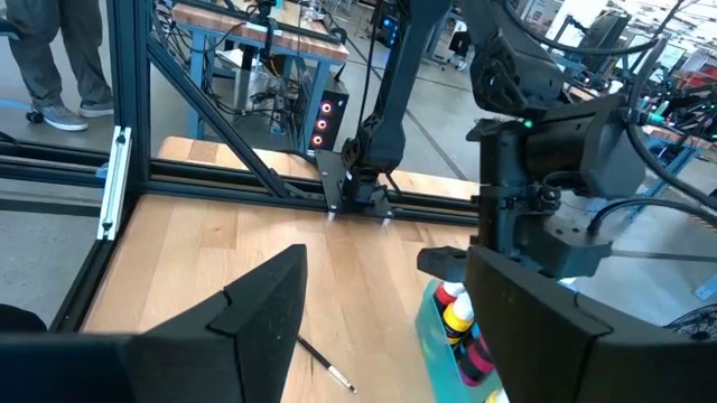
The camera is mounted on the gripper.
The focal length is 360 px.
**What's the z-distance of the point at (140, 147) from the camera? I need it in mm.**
I'd estimate 515 mm.

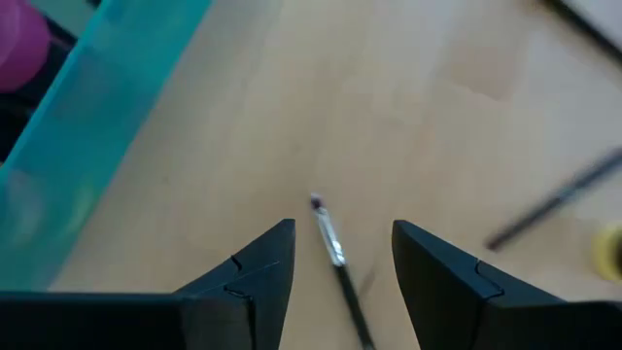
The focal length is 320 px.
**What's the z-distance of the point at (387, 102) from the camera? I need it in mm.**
I'd estimate 176 mm.

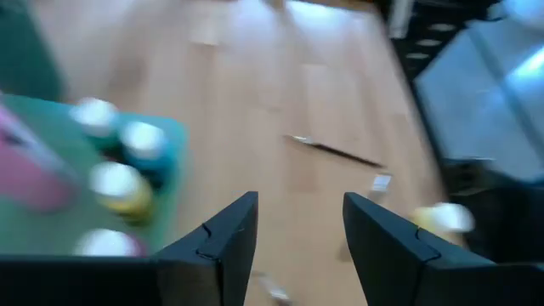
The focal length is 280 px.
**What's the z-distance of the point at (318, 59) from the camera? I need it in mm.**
I'd estimate 469 mm.

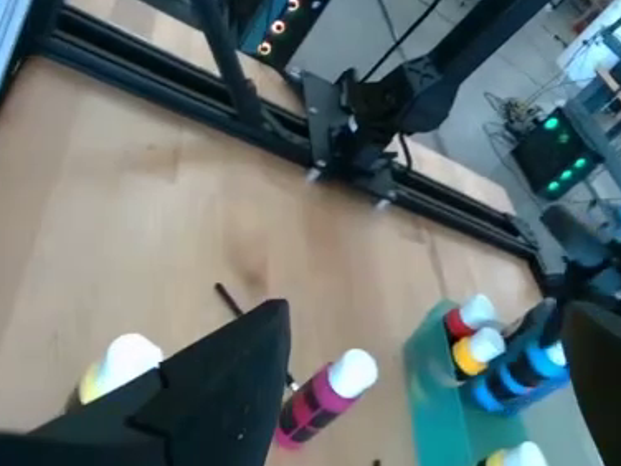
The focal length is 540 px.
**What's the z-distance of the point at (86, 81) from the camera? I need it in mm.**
I'd estimate 547 mm.

